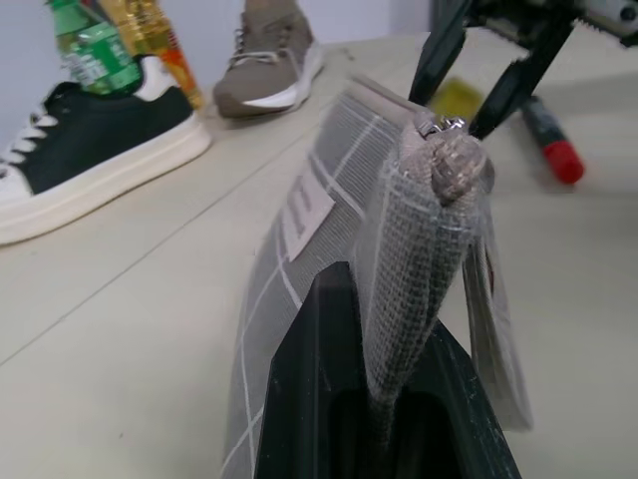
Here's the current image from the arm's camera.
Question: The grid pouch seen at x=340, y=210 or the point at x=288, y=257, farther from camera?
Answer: The point at x=288, y=257.

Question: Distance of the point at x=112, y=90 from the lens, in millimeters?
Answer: 396 mm.

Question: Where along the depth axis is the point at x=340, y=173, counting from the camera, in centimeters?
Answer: 13.0 cm.

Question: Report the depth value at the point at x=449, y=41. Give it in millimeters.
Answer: 217 mm.

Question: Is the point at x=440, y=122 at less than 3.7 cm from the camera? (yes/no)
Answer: No.

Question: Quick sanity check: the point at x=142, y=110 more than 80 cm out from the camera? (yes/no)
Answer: No.

